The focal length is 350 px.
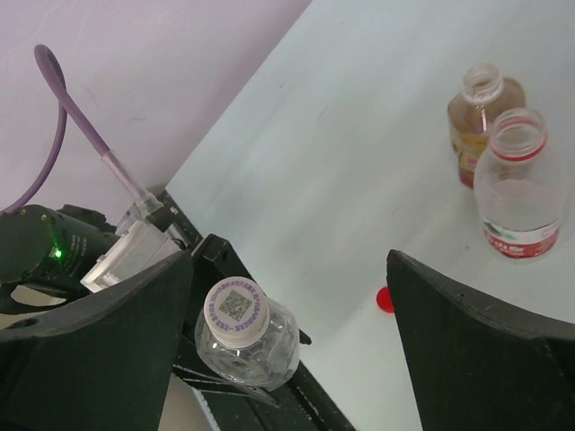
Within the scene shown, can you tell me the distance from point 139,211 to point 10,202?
0.643 metres

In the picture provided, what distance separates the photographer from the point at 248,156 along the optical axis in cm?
67.8

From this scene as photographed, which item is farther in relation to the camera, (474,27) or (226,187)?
(226,187)

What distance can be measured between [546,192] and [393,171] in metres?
0.263

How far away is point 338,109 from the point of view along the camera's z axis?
604mm

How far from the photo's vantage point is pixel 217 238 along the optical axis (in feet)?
0.898

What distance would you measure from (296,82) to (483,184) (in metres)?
0.503

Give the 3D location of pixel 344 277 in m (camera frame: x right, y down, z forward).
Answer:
(0.073, 0.082, 0.481)

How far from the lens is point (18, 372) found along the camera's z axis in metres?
0.056

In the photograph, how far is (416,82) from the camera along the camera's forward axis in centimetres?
54.1

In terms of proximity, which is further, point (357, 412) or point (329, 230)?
point (329, 230)

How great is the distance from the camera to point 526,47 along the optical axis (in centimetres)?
46.9

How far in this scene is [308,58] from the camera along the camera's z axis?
27.40 inches

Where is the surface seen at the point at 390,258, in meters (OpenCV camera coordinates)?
(0.040, 0.016, 0.143)

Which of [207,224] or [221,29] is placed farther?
[221,29]

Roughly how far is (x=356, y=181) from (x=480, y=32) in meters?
0.287

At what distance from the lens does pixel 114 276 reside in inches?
7.71
